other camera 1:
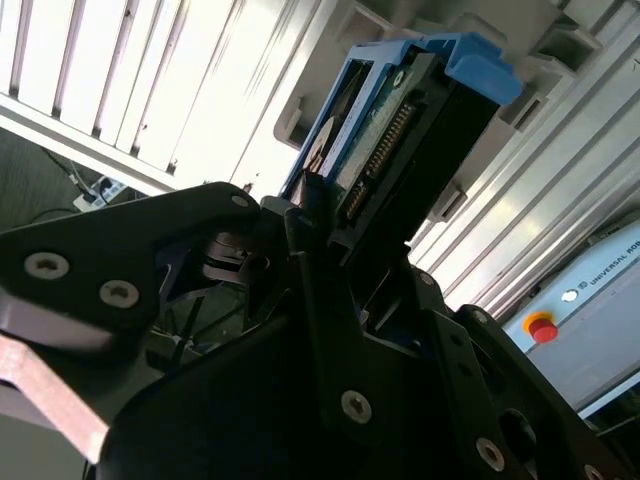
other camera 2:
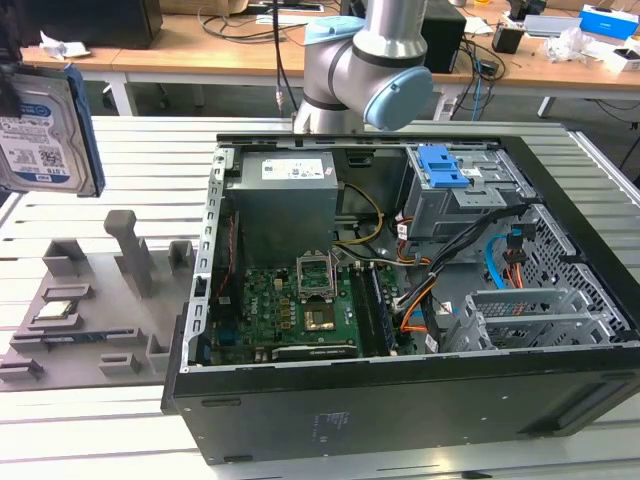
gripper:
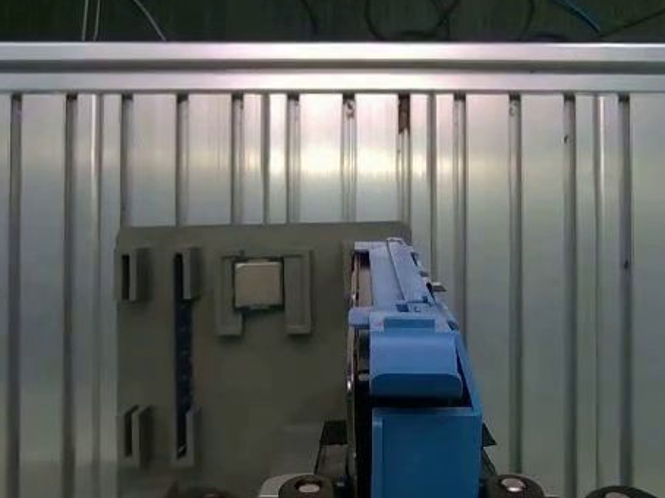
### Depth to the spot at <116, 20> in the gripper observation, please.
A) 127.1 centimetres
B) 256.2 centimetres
A

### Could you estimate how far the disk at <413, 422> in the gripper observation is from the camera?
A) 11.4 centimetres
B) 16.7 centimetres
A

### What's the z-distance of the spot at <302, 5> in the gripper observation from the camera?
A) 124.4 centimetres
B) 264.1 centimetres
A

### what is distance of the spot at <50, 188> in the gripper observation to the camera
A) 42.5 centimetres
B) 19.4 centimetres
A

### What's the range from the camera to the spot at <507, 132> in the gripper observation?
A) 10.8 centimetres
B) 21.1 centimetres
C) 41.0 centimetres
C

